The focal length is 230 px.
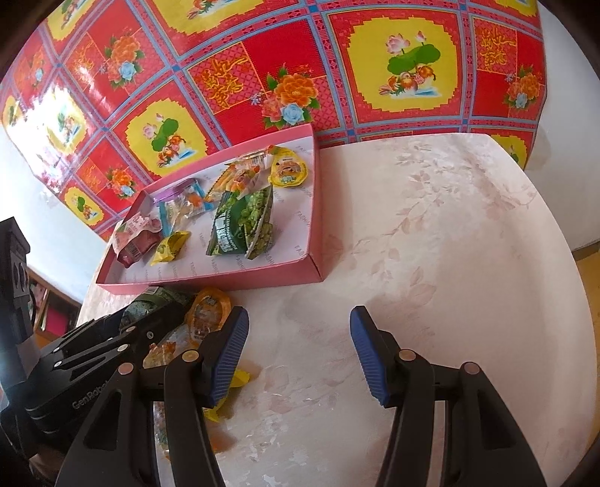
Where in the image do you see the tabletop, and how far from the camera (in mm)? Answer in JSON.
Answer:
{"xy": [431, 243], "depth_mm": 139}

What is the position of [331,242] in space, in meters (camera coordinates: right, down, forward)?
(0.023, -0.006, 0.170)

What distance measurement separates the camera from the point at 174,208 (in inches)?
8.93

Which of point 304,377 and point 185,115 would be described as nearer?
point 304,377

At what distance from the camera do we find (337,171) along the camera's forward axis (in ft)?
0.702

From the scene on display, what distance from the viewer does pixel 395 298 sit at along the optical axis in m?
0.131

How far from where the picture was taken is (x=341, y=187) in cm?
19.9

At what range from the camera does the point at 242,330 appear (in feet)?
0.351

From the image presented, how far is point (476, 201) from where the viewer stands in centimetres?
13.8

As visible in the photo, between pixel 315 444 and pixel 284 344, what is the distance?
0.068 metres

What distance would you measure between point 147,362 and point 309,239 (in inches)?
6.28

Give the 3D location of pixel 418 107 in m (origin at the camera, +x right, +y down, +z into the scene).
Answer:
(0.128, -0.156, 0.190)

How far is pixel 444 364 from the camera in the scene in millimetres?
97

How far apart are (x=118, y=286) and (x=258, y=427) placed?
0.200m

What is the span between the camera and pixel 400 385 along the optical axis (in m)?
0.063

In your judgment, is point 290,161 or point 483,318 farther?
point 290,161

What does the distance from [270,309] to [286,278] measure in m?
0.026

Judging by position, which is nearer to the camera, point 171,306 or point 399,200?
point 171,306
